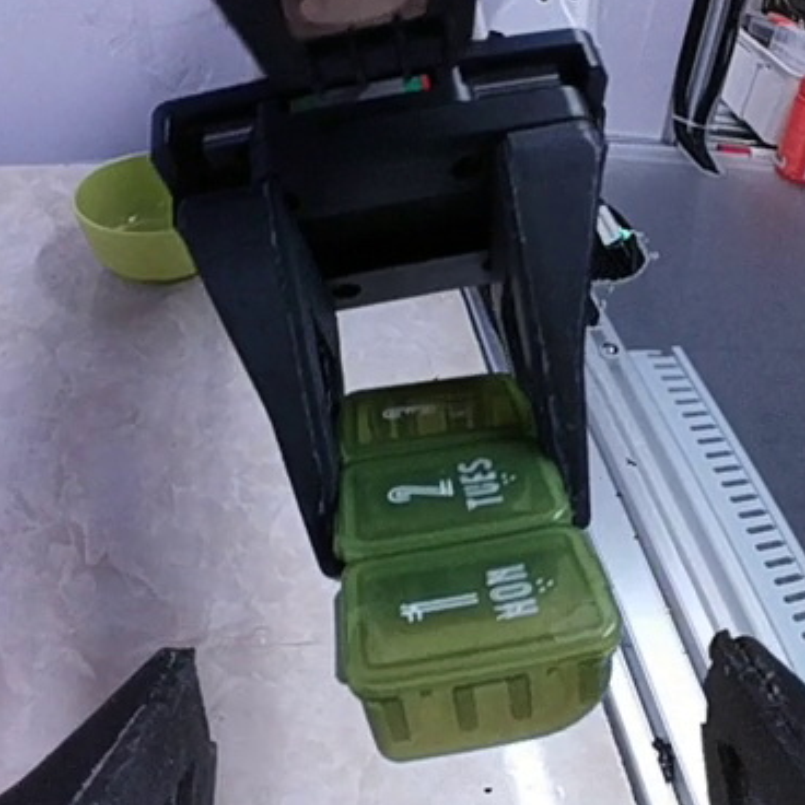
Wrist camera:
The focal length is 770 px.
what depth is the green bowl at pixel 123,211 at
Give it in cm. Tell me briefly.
Estimated at 48.9 cm.
